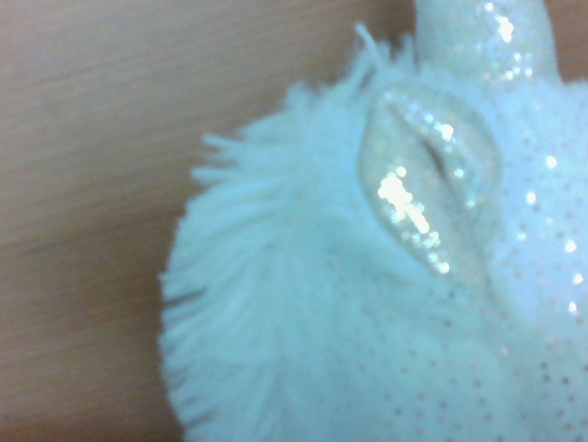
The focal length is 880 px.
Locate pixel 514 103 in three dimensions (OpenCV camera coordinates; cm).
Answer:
(2.6, -1.4, 10.4)

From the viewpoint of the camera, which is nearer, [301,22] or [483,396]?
[483,396]

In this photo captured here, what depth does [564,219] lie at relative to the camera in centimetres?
10.0

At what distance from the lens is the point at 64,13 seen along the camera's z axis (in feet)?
0.43

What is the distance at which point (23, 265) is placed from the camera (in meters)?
0.14

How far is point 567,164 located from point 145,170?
64mm

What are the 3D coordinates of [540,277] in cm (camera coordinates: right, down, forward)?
(2.7, 0.6, 9.7)

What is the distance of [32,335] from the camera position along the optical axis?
0.461 feet

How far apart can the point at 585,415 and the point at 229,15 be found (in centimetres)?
7.4

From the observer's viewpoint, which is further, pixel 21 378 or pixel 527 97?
pixel 21 378

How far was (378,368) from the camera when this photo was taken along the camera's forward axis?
10.2cm

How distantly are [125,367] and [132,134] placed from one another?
0.124 ft

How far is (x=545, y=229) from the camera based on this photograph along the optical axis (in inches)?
3.90

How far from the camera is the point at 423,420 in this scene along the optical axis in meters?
0.10

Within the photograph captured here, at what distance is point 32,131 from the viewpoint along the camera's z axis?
134 millimetres

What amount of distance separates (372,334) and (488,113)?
0.03 m

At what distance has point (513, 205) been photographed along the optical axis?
0.328 ft

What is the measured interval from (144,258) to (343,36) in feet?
0.15

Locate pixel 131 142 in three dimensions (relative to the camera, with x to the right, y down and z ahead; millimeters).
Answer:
(-25, -12, 135)

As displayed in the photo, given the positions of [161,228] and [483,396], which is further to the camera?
[161,228]

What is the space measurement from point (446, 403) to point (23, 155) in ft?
0.25
